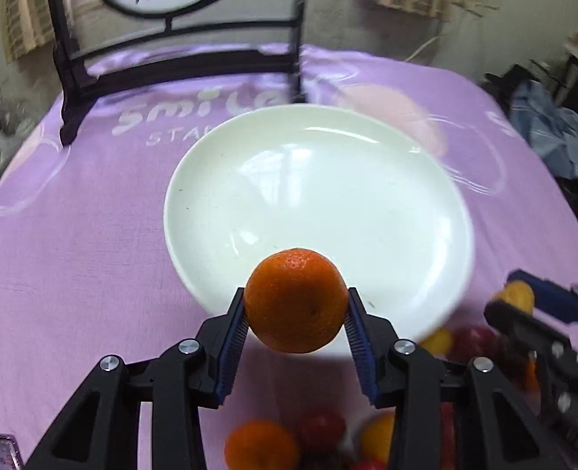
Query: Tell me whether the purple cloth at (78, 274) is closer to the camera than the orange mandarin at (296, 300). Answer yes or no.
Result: no
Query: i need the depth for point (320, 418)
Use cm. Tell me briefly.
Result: The estimated depth of point (320, 418) from the camera is 13.7cm.
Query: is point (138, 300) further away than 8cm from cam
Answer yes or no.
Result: yes
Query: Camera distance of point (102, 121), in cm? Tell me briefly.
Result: From the viewpoint of this photo, point (102, 121) is 30.0cm away.
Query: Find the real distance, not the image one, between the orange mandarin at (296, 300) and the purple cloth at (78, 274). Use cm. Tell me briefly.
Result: The straight-line distance between the orange mandarin at (296, 300) and the purple cloth at (78, 274) is 20.4cm.
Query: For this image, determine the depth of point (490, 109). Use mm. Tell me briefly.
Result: In this image, the depth of point (490, 109) is roughly 376mm.
